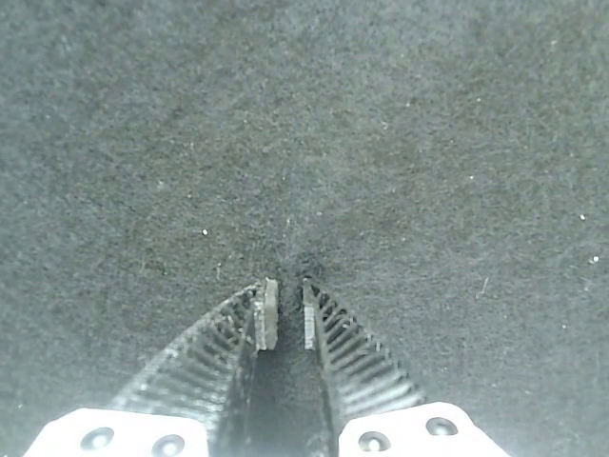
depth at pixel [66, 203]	122 millimeters
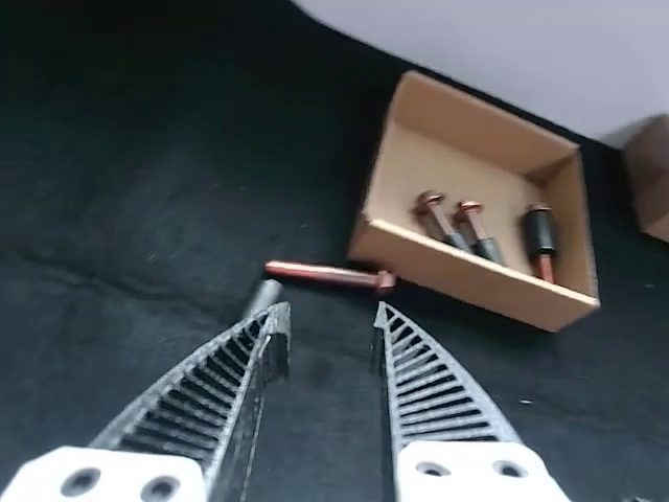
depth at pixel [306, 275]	264 millimeters
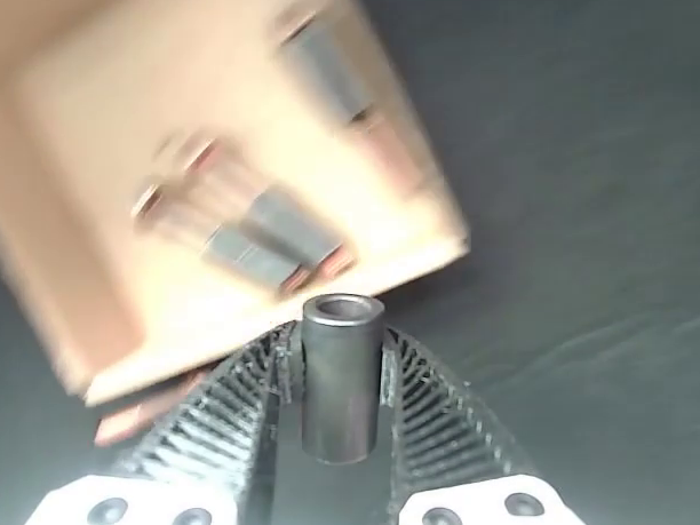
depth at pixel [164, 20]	211 millimeters
